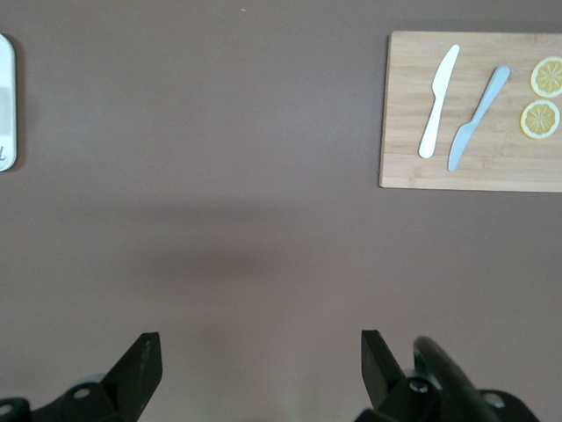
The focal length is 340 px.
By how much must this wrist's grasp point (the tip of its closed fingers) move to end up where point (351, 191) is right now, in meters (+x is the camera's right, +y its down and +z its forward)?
(0.124, -0.095, 0.399)

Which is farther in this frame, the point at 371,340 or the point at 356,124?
the point at 356,124

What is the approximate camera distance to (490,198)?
55.9 cm

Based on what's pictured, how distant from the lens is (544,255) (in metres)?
0.57

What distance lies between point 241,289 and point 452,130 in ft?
1.43

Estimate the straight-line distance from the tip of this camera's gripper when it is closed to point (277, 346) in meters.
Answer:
0.48

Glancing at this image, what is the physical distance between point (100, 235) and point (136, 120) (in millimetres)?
206

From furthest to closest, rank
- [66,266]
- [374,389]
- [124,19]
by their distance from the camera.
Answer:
[66,266] > [124,19] > [374,389]

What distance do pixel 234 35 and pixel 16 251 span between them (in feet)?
1.73

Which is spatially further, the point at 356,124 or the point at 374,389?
the point at 356,124

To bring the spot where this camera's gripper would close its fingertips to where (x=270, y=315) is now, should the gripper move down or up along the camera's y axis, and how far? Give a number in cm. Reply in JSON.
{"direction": "down", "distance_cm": 12.1}

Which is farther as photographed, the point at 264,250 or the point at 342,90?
the point at 264,250

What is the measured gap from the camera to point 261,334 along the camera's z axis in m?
0.60

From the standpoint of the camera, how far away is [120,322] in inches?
23.89

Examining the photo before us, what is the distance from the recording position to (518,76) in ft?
1.71

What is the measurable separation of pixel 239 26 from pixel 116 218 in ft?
1.23

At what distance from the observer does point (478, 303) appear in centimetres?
58.8

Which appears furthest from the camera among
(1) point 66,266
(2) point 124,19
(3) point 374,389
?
(1) point 66,266

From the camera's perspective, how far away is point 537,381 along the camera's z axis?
1.993 feet

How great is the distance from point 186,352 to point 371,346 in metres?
0.56

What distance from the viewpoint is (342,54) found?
1.739ft

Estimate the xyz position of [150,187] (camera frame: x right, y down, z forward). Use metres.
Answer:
(-0.223, -0.041, 0.570)

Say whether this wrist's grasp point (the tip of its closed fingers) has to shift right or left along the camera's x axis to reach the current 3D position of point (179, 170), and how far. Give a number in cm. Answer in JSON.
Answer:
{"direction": "left", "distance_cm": 16.1}

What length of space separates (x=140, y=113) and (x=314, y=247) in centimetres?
36.3

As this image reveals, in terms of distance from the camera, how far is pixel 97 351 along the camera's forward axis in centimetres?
61.7

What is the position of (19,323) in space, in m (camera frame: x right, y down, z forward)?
(-0.479, 0.203, 0.613)

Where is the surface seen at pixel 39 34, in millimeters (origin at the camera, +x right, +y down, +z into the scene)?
(-388, -282, 535)
